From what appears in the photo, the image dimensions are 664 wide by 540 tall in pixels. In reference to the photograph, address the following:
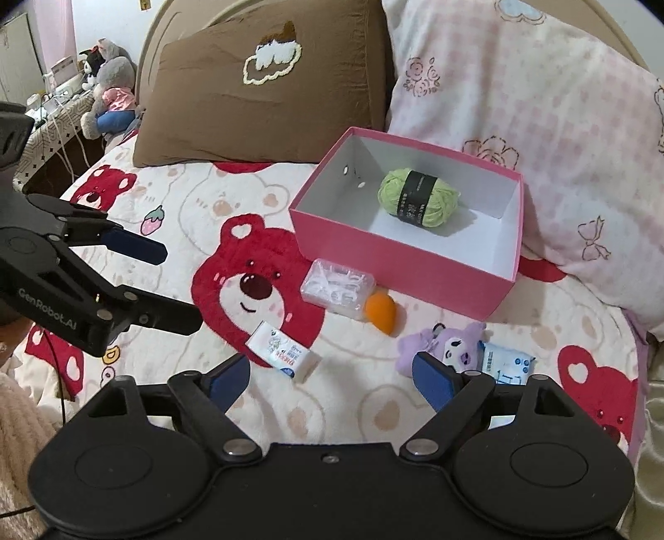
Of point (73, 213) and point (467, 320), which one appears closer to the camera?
point (73, 213)

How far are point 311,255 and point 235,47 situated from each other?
19.26 inches

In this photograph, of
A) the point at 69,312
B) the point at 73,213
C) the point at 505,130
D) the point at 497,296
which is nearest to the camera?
the point at 69,312

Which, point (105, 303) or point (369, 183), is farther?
point (369, 183)

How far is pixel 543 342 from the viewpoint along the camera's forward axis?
354mm

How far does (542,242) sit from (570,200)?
0.287 ft

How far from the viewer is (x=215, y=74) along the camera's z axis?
517 mm

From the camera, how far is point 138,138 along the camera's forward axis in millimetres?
616

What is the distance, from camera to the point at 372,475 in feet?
0.17

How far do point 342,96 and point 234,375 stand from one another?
0.49 m

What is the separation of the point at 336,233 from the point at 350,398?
0.20 m

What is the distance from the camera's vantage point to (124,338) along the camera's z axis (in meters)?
0.40

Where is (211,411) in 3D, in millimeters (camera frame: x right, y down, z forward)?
(-31, 32, 71)

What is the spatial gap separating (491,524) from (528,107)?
18.99 inches

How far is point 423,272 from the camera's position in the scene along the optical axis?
35.5 centimetres

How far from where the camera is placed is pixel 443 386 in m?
0.10

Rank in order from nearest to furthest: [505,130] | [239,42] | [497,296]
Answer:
[497,296]
[505,130]
[239,42]

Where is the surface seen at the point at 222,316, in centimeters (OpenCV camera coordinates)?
(-15.4, 4.1, 42.0)

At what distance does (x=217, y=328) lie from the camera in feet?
1.34

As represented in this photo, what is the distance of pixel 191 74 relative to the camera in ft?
1.77

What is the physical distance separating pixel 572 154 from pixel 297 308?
0.47m

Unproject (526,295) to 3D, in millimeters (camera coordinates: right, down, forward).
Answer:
(291, 12, 393)

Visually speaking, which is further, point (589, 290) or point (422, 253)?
point (589, 290)
